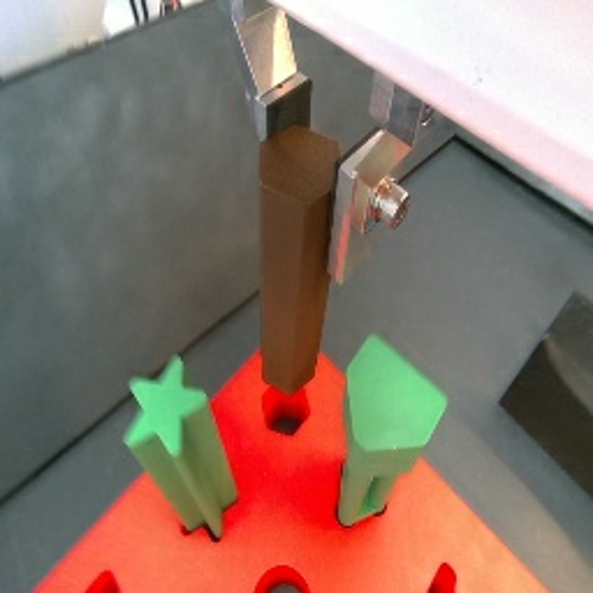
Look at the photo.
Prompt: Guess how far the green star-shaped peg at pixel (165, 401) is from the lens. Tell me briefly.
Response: That's 0.156 m.

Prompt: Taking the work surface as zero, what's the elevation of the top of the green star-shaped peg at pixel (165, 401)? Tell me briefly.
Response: Its top is 0.151 m up.

